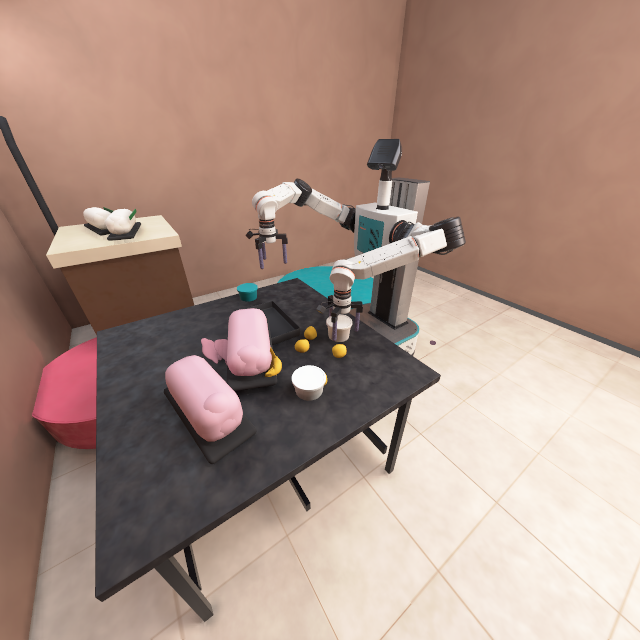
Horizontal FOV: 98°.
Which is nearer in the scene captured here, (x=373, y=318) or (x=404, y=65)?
(x=373, y=318)

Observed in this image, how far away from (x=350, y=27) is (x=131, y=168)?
227.2 cm

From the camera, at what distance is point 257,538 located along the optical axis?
3.544ft

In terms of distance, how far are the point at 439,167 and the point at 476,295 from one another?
1376mm

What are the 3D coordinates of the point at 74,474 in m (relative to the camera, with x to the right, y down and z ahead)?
(-1.149, 0.723, 1.290)

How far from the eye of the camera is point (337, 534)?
1.091 m

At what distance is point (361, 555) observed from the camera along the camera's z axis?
3.396 ft

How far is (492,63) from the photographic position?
223.5cm

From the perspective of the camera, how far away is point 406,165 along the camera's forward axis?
3.156m

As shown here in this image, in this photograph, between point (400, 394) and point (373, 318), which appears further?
point (373, 318)

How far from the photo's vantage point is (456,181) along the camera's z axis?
275.2 cm

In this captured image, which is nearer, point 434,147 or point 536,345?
point 536,345

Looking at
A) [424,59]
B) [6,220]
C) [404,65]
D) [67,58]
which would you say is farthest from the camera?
[404,65]

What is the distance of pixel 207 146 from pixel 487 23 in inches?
95.91

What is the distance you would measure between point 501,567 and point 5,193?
327.2 centimetres

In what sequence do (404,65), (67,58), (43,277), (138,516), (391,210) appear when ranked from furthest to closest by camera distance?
(404,65) → (43,277) → (67,58) → (391,210) → (138,516)

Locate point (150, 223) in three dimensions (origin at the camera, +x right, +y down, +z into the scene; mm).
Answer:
(-1134, -646, 1844)

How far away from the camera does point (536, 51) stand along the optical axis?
2.006m

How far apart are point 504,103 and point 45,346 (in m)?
3.782

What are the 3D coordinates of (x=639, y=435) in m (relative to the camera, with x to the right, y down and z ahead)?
(1.688, 0.610, 1.455)

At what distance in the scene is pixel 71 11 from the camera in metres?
1.600

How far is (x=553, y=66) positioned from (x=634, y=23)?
0.387 m

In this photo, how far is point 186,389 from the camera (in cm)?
72.0
